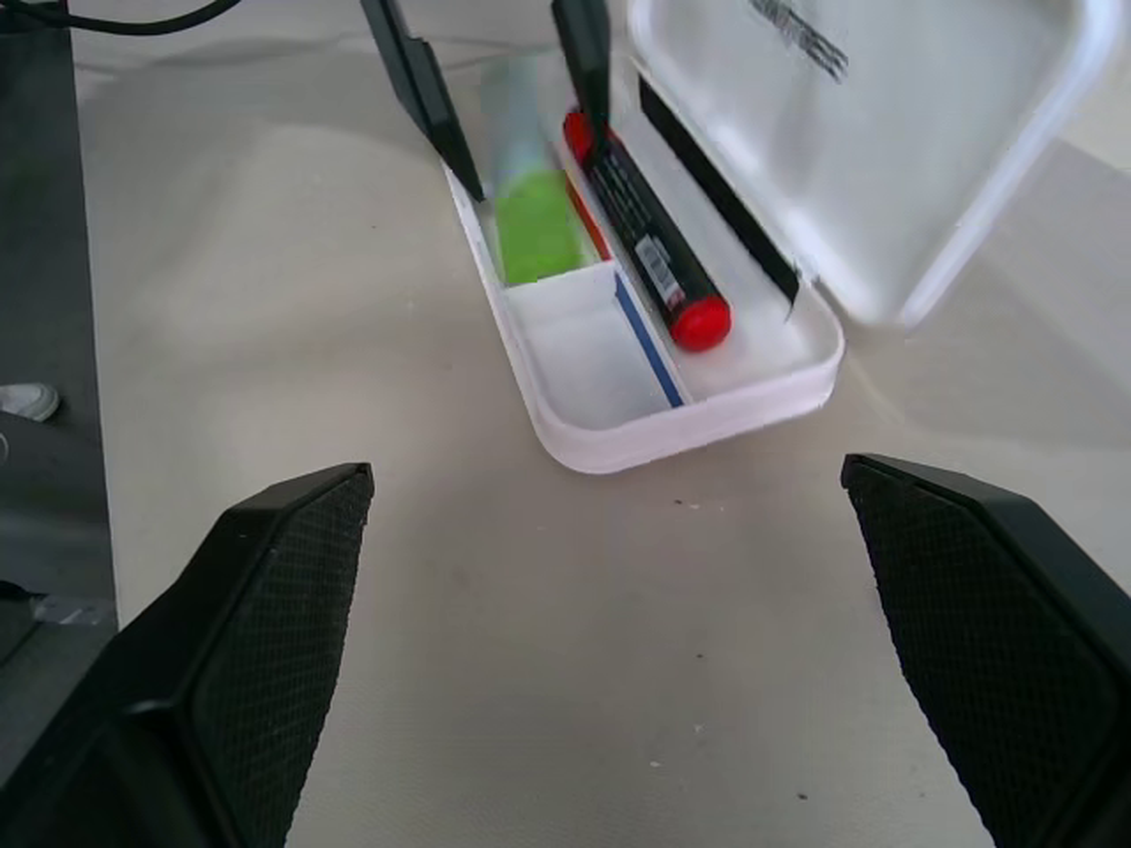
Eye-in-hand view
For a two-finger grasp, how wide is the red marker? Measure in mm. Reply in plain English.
The red marker is roughly 17 mm across.
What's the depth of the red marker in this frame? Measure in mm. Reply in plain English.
The red marker has a depth from the camera of 229 mm.
